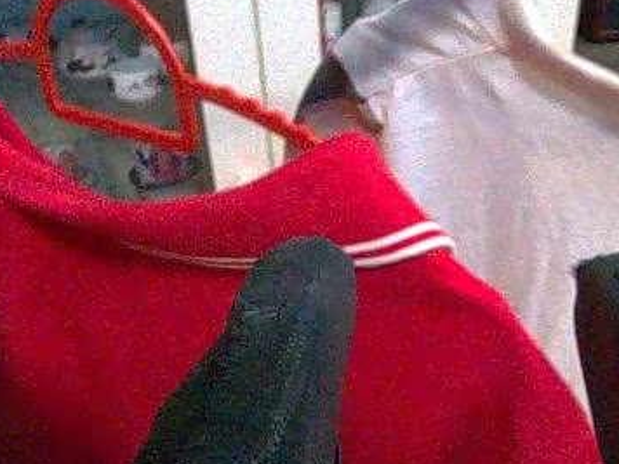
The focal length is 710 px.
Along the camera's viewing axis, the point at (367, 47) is 36 centimetres out.
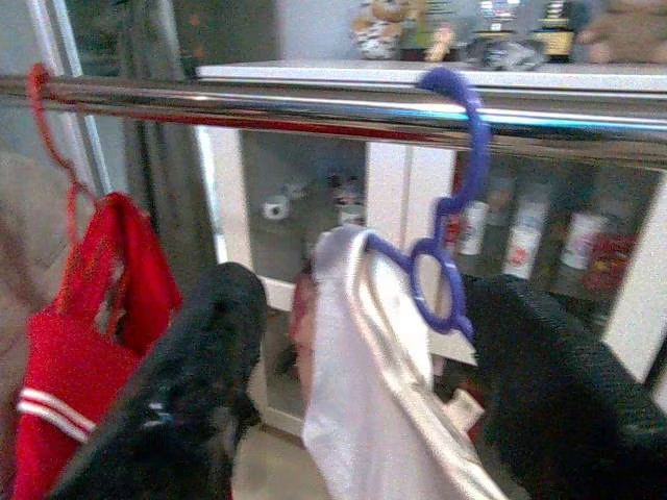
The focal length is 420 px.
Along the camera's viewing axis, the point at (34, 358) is 22 centimetres out.
